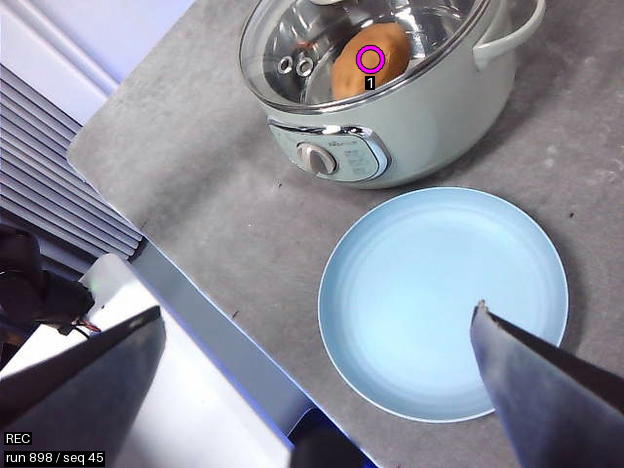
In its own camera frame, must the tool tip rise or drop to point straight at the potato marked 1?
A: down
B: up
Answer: B
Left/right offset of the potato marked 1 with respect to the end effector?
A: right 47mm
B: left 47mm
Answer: A
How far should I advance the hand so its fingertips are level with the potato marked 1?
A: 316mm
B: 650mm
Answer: A
